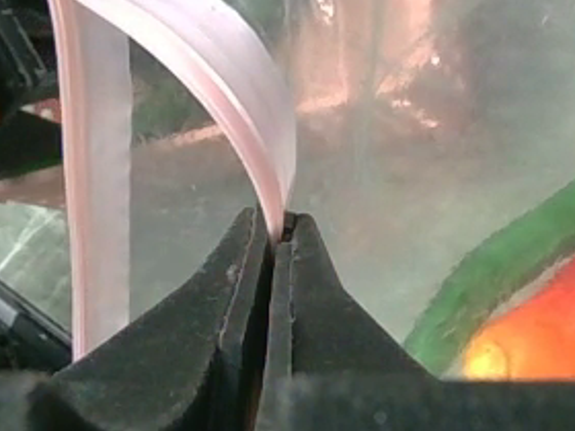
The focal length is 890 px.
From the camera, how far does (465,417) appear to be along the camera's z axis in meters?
0.033

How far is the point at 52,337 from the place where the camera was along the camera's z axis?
541 millimetres

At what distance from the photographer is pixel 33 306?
55.8cm

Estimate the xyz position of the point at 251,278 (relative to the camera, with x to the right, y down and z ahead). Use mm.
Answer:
(-4, 7, 111)

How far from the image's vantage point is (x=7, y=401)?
0.034 meters

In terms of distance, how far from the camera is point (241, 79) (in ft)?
0.440

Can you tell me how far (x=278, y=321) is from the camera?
0.096 metres

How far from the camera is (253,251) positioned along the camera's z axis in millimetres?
122

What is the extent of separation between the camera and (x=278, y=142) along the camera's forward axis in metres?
0.134

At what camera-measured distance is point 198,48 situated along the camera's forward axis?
135 millimetres
